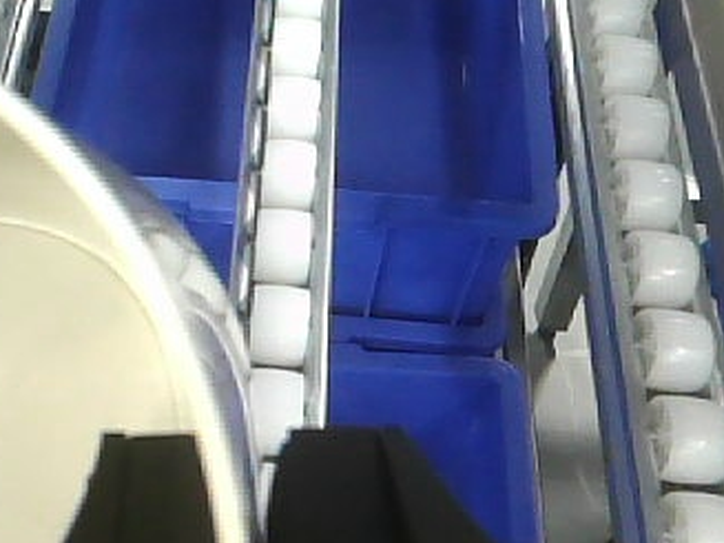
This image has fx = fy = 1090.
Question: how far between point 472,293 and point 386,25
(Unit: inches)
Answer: Best guess: 12.0 inches.

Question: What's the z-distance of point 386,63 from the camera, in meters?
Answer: It's about 0.953 meters away.

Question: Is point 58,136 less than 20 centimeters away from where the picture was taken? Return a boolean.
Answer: True

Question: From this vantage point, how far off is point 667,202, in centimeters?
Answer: 47.2 centimeters, roughly.

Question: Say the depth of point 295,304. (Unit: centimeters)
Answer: I'd estimate 43.6 centimeters.

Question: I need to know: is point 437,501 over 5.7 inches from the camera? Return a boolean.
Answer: False

